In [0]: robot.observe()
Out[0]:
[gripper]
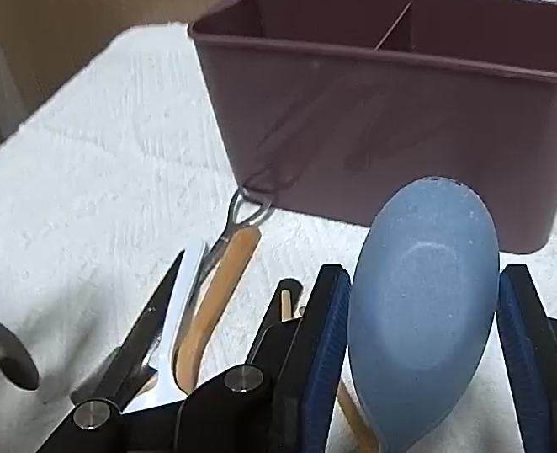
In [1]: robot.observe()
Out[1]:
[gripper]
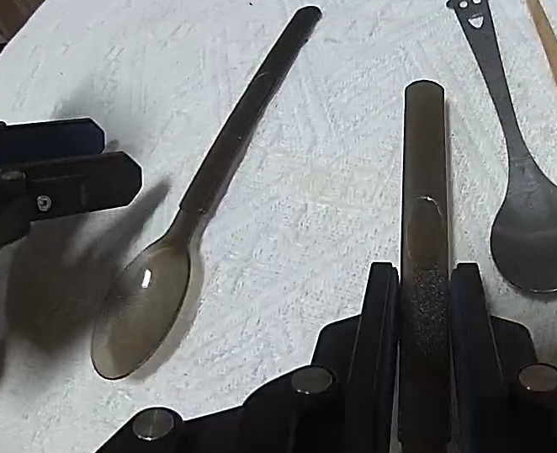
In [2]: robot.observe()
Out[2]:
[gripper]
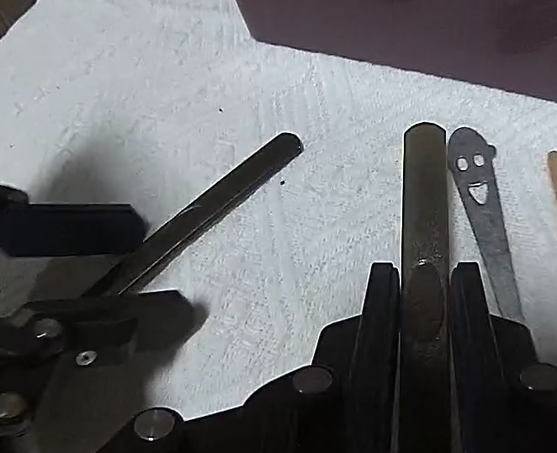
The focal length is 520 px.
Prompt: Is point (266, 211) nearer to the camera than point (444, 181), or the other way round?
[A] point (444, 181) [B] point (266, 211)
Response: [A]

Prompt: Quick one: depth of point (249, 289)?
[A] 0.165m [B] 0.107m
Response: [A]

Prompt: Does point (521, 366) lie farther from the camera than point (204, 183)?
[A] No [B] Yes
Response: [A]

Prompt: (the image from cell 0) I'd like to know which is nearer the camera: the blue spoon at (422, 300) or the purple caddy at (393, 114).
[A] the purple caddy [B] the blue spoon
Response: [B]

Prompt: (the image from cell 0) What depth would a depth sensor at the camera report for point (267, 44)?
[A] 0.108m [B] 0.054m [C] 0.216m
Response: [C]

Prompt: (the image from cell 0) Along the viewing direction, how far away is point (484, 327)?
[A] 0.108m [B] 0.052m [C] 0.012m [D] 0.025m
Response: [A]

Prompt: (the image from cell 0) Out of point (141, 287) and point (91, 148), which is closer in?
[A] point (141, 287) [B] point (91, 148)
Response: [A]

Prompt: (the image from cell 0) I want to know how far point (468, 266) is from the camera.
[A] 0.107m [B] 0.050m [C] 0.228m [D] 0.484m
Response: [A]

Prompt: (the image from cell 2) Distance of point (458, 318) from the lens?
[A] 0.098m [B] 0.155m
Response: [A]

